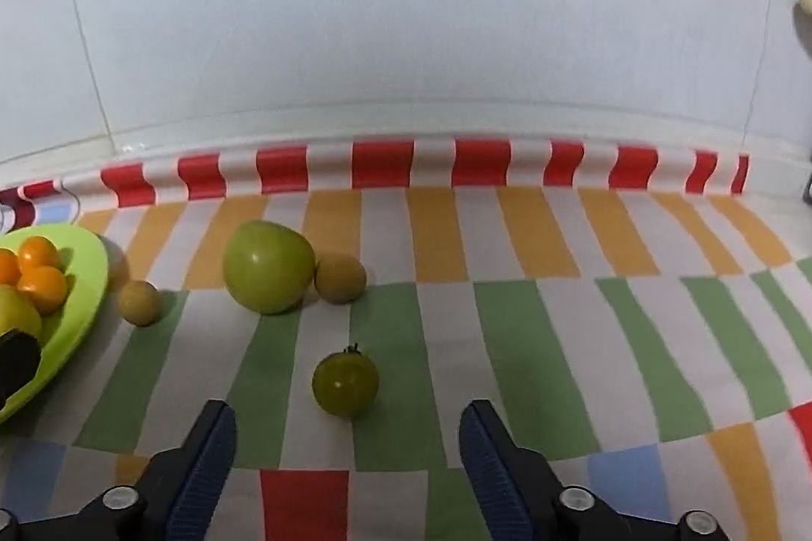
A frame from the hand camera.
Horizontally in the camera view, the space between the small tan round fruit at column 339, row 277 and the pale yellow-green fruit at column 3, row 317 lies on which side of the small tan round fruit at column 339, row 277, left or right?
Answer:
left
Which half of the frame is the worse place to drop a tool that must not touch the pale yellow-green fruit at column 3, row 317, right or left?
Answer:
left
